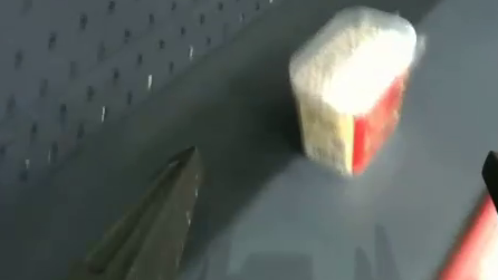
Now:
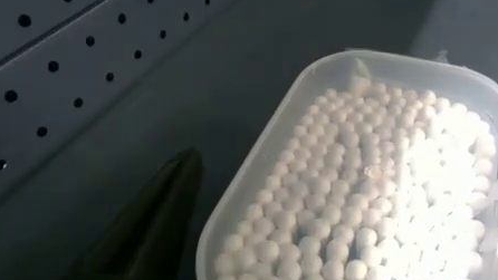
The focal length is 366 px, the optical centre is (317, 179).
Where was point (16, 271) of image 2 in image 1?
[195, 105]
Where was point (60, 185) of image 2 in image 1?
[214, 71]
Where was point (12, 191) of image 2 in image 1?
[191, 70]
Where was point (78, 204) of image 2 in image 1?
[223, 80]
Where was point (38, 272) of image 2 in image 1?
[205, 107]
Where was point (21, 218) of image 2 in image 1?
[196, 83]
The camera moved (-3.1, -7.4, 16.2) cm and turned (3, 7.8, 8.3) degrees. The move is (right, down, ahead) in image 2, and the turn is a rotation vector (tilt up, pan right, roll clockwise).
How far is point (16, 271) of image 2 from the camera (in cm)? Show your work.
Match in image 1: (195, 105)
Lens distortion: small
Corrected for the turn = (195, 105) rotated by (-3, -7.8, -8.3) degrees = (129, 144)
Disparity in y = 144 - 271 = -127 px
Pixels from centre = 144 - 179 = -35 px
Depth = (focal length * move down - pixels from centre * move ahead) / disparity = (366 * (-7.4) - (-35) * 16.2) / (-127) = (-2708.4 - (-567)) / (-127) = -2141.4 / (-127) = 16.9 cm
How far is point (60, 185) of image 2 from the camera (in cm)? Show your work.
Match in image 1: (214, 71)
Lens distortion: small
Corrected for the turn = (214, 71) rotated by (-3, -7.8, -8.3) degrees = (146, 107)
Disparity in x = 146 - 60 = 86 px
Pixels from centre = 146 - 317 = -171 px
Depth = (focal length * move right - pixels from centre * move ahead) / disparity = (366 * (-3.1) - (-171) * 16.2) / 86 = (-1134.6 - (-2770.2)) / 86 = 1635.6 / 86 = 19.0 cm
